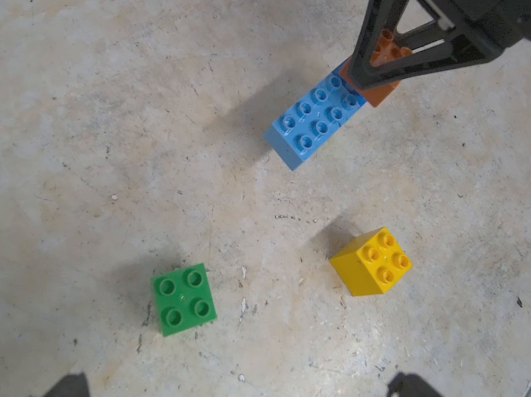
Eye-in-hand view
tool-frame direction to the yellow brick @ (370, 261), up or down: Down.
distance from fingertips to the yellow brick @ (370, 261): 16.7 cm.
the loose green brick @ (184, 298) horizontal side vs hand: Left.
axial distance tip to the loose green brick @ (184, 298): 9.0 cm.
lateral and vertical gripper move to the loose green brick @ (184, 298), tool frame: Left 2.6 cm and down 5.7 cm.
